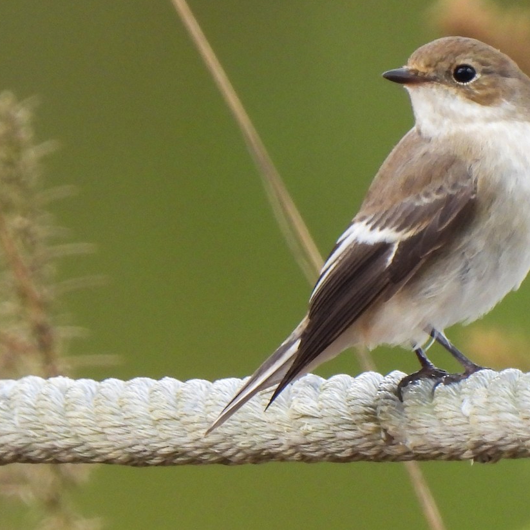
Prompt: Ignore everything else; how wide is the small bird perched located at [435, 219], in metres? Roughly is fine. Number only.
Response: 0.05

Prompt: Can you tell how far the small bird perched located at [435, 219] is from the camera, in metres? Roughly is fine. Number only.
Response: 0.43

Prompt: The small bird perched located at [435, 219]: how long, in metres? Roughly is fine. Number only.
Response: 0.12

